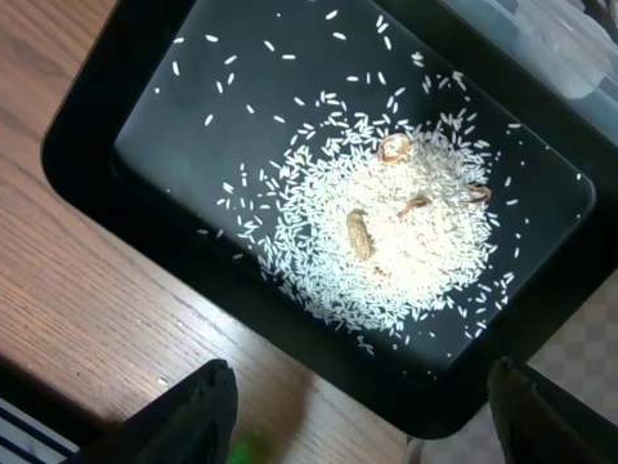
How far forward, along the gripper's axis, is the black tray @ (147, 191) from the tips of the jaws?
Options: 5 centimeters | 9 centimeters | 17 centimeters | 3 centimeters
17 centimeters

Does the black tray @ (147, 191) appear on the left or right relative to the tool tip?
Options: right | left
left

